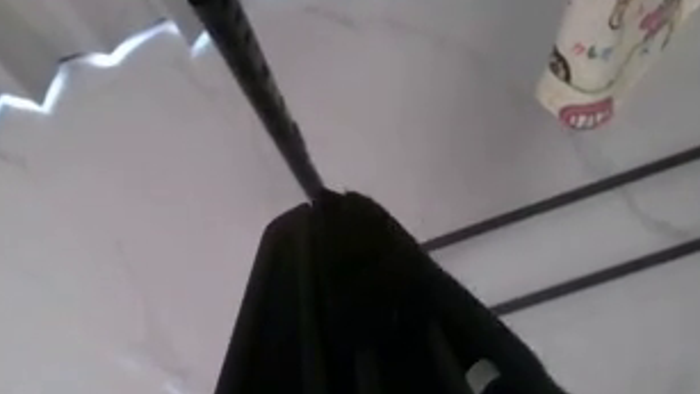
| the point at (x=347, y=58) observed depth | 1.43 m |
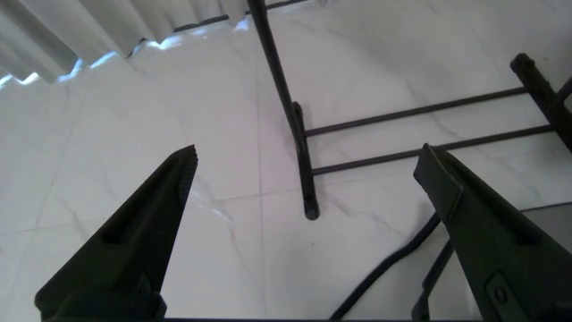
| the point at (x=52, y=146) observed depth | 1.12 m |
